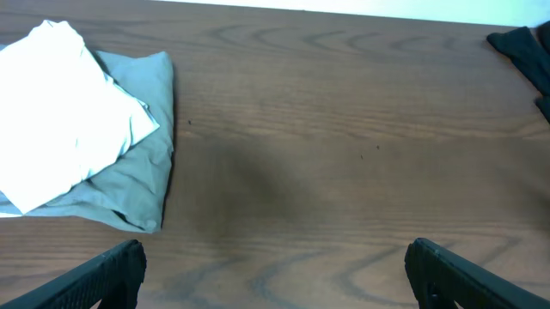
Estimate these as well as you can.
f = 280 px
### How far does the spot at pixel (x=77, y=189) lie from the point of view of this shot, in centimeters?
31.4 cm

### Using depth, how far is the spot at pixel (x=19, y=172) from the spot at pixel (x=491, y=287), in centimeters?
39.4 cm

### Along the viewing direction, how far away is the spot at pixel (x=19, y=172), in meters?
0.291 m

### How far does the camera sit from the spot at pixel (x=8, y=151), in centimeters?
29.4 cm

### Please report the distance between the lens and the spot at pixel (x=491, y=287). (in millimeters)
61 mm

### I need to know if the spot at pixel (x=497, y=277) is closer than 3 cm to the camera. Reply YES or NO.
NO

